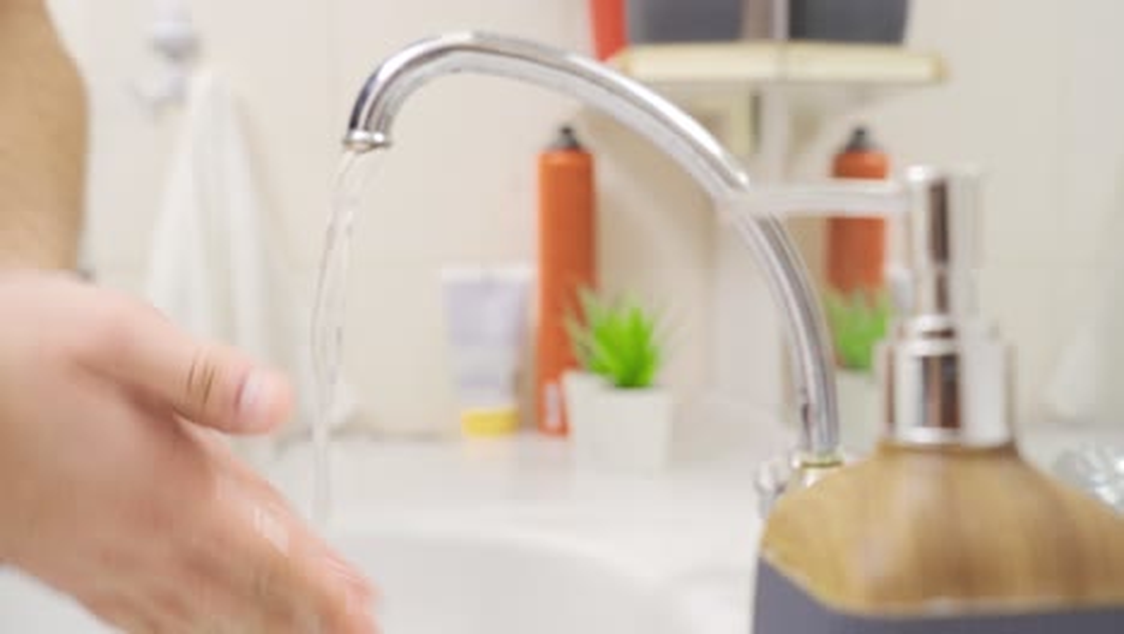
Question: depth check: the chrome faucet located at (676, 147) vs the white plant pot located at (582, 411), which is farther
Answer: The white plant pot.

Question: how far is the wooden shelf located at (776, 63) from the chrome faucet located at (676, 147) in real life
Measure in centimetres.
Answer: Approx. 33.7 centimetres.

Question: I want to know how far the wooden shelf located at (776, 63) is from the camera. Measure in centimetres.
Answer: Approx. 113.6 centimetres.

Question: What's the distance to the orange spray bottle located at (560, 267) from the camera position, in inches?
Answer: Approx. 52.2 inches.

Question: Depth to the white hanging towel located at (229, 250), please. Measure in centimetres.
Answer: Approx. 132.4 centimetres.

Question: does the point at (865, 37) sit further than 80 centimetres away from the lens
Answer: Yes.

